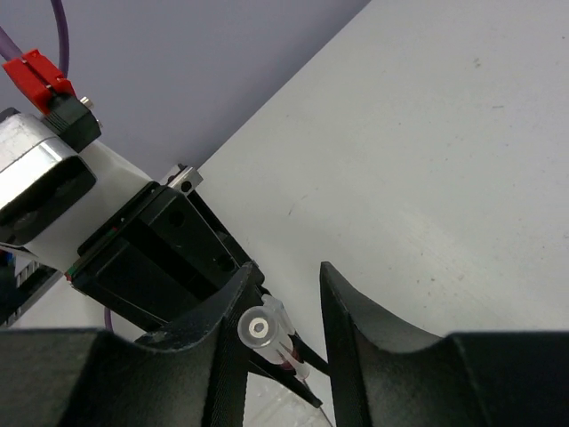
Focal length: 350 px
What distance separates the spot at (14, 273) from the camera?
100.6 centimetres
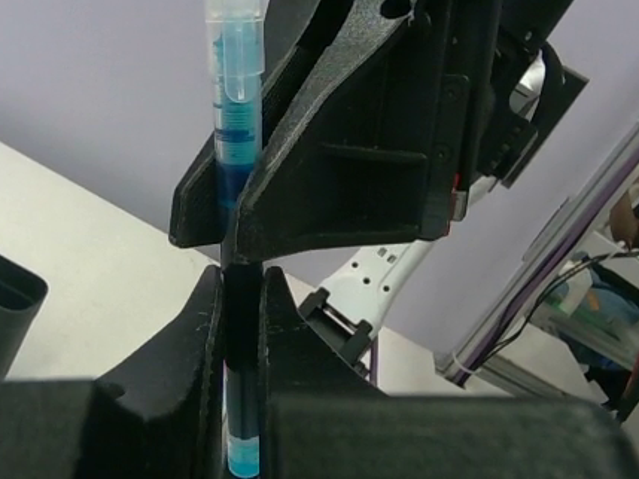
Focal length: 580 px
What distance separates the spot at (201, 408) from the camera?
8.6 centimetres
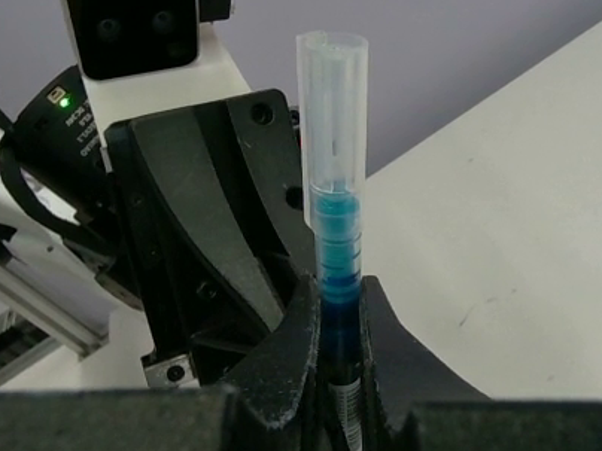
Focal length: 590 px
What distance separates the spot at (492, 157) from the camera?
64.5 centimetres
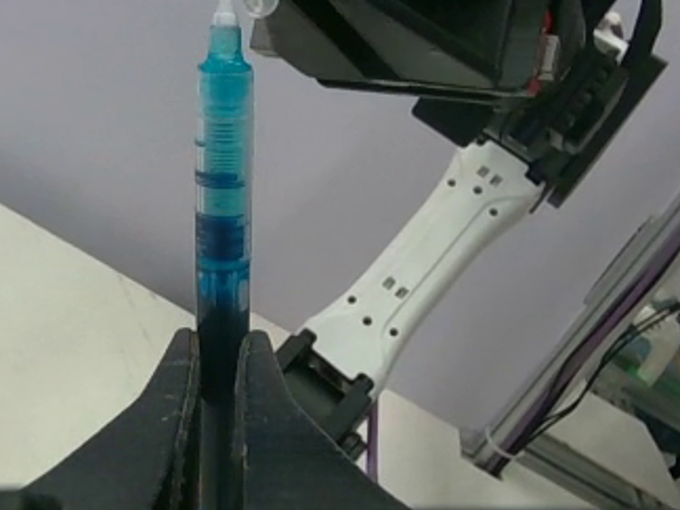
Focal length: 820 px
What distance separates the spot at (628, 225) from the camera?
80.1 centimetres
